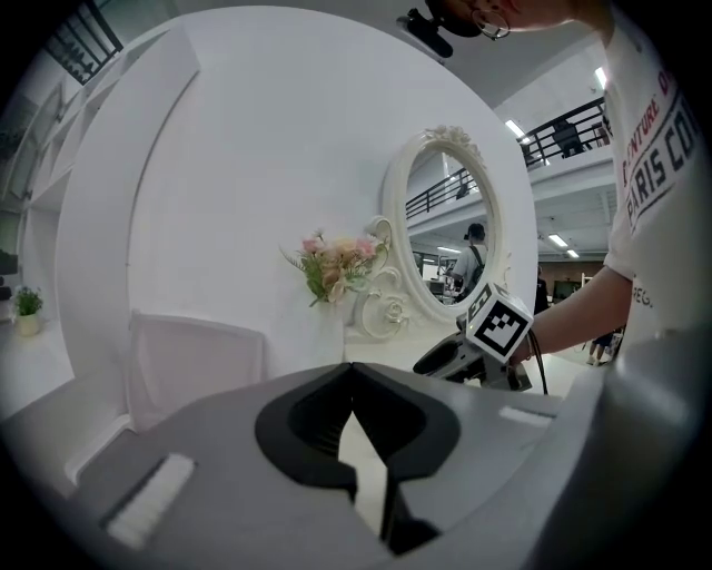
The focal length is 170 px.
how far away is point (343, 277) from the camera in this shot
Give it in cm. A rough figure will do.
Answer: 29 cm
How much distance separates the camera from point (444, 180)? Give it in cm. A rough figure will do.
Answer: 52 cm
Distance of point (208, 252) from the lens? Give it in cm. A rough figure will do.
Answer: 35 cm
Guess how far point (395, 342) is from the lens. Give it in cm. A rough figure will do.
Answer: 44 cm
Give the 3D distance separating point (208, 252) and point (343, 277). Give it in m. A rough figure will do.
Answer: 0.36 m
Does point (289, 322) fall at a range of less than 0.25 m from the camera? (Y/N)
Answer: N
